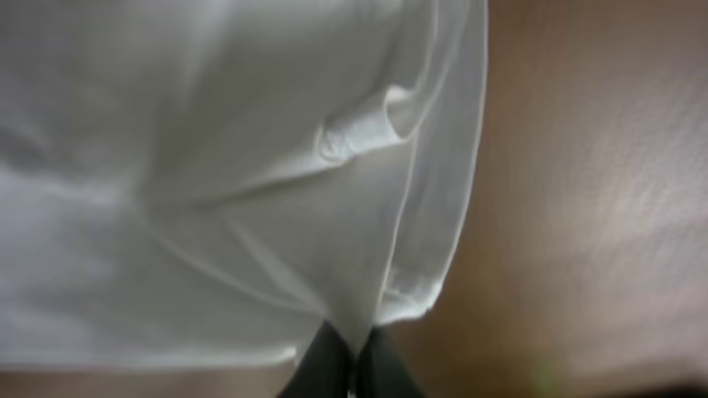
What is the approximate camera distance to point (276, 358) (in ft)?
0.899

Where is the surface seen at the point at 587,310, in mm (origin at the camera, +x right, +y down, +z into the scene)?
(153, 73, 229)

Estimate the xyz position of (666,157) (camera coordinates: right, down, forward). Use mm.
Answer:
(173, -22, 194)

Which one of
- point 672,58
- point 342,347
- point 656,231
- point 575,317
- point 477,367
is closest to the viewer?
point 342,347

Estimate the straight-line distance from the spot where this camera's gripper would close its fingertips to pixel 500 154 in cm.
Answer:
15.4

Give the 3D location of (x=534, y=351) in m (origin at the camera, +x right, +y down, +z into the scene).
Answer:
(0.126, 0.105, 0.244)

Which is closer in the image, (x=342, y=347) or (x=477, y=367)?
(x=342, y=347)

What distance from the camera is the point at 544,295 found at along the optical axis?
230 millimetres

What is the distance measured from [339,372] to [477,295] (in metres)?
0.195

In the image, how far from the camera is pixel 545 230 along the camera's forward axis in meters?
0.217

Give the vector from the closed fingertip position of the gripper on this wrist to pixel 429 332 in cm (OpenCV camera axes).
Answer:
(5.6, 6.0, 15.7)

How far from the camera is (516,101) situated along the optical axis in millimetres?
196

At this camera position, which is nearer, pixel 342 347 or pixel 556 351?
pixel 342 347

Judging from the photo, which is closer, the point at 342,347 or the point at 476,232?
the point at 342,347

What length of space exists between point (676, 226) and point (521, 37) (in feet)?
0.465

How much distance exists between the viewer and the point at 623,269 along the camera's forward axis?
0.217m

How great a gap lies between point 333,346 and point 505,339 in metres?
0.216

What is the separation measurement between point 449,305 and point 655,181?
0.139m

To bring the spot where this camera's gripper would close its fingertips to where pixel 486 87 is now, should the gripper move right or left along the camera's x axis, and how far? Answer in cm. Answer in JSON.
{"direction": "right", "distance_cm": 7.5}

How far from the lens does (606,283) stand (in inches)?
8.72

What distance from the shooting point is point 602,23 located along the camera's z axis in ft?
0.587

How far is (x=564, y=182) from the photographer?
20.6cm

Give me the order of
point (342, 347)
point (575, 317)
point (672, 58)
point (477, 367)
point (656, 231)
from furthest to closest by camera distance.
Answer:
point (477, 367) > point (575, 317) > point (656, 231) > point (672, 58) > point (342, 347)

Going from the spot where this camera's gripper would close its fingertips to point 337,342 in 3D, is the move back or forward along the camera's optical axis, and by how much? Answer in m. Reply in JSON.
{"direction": "back", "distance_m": 0.021}

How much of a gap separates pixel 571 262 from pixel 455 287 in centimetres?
7.2

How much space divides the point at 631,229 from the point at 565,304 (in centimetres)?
6.1

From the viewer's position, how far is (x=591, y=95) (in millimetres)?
190
